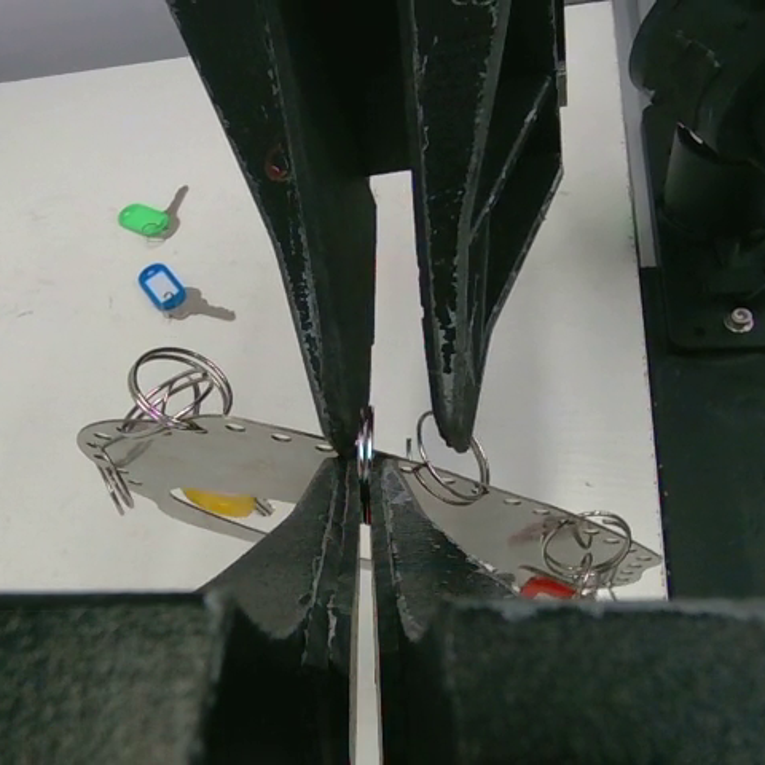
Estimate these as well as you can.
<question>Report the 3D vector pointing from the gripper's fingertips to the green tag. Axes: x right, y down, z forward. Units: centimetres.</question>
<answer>(-17.3, -14.5, 36.9)</answer>
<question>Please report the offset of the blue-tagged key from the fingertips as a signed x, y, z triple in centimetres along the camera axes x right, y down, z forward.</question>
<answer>(-14.7, -8.9, 33.0)</answer>
